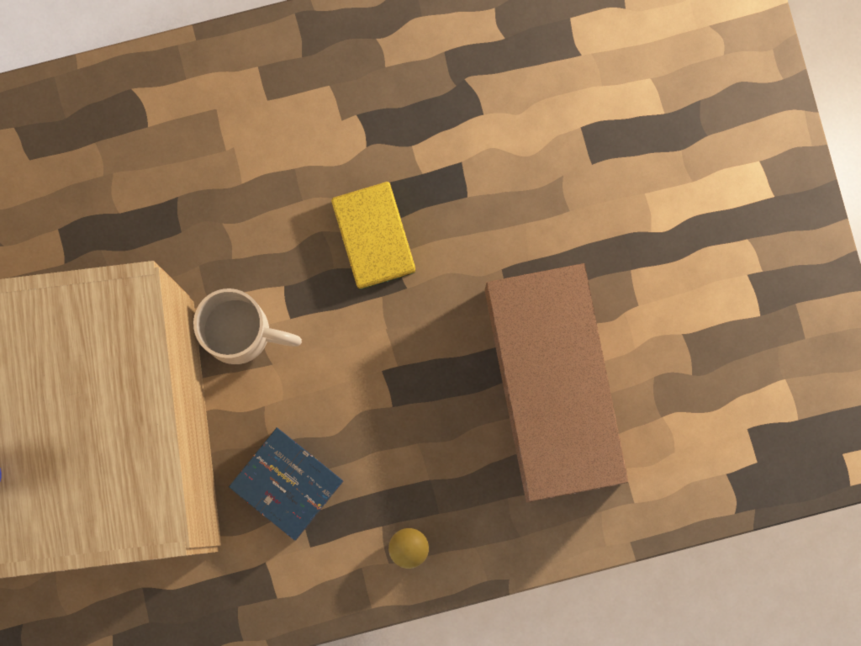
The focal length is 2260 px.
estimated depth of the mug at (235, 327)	2.27 m
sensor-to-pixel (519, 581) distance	2.25 m
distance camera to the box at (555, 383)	2.19 m
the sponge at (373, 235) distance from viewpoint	2.25 m
